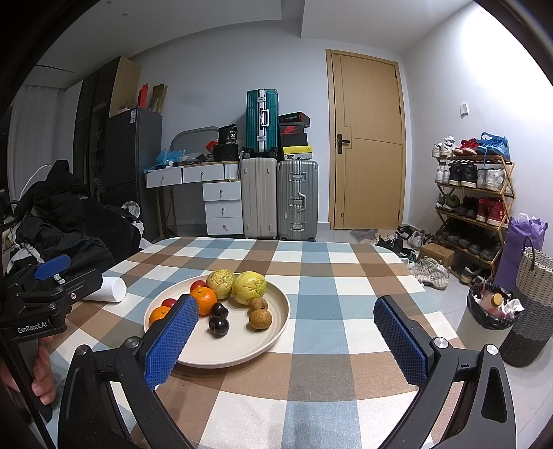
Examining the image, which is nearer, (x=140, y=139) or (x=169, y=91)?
(x=140, y=139)

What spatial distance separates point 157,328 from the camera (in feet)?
0.236

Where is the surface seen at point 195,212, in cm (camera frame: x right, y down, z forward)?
(-105.7, -31.7, 228.5)

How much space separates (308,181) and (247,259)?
1385mm

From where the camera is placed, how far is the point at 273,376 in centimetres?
18.6

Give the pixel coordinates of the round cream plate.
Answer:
[277, 325]

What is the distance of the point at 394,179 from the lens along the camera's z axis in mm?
2237

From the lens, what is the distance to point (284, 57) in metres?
1.764

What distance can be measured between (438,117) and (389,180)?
0.993m

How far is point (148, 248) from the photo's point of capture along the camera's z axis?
537 millimetres

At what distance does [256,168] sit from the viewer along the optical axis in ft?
5.597

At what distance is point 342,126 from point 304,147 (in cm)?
66.9

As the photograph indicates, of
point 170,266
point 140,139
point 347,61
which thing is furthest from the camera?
point 347,61

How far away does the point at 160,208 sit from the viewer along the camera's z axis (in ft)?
6.700

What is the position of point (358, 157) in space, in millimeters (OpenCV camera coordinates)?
(803, -922, 2161)

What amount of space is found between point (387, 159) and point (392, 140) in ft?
0.845

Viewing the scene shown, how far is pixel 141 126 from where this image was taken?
1.568 metres

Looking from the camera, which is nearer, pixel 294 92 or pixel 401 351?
pixel 401 351
